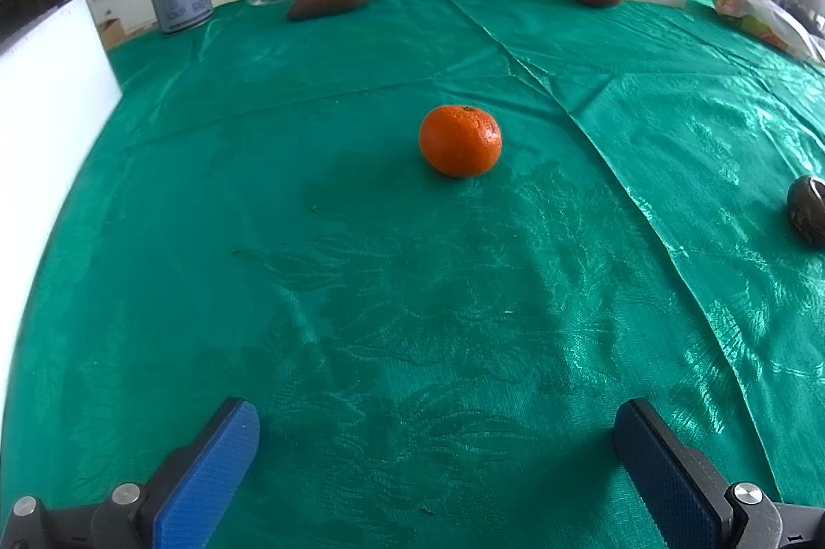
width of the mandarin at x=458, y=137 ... 32 mm
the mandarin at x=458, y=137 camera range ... 154 mm
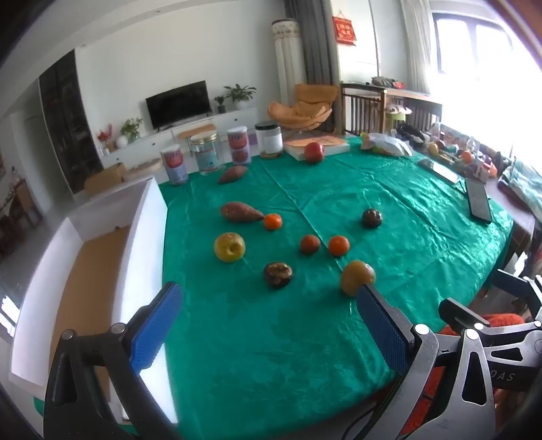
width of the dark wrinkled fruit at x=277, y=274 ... 40 mm
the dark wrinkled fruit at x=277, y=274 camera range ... 287 mm
